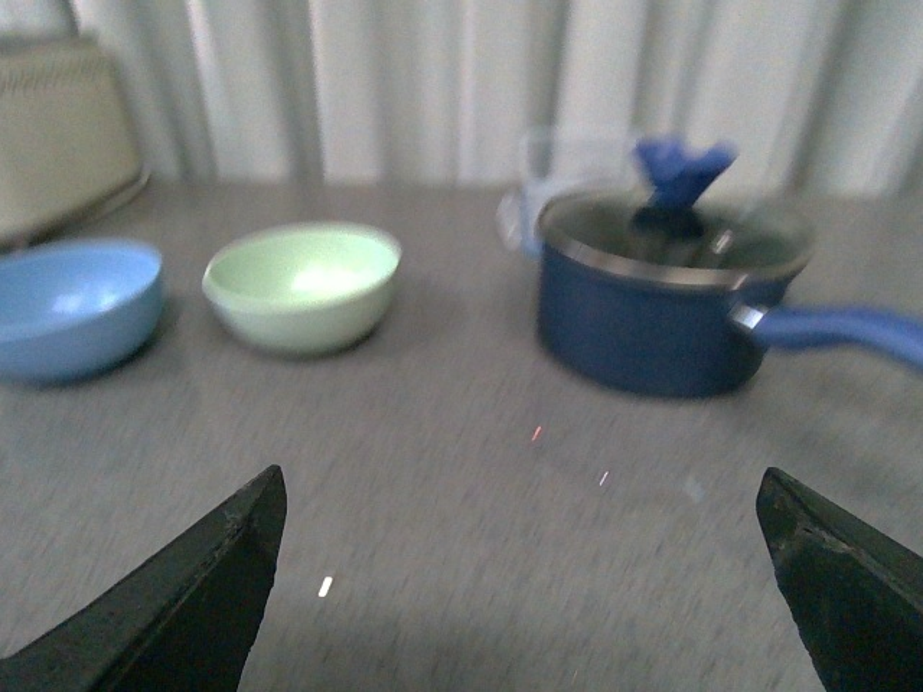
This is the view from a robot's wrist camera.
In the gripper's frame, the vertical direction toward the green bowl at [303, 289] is down.
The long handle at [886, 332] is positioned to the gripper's right.
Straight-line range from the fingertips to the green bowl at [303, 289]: 0.397 m.
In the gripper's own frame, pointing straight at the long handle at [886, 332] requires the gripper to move down.
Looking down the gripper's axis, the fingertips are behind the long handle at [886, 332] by 0.147 m.
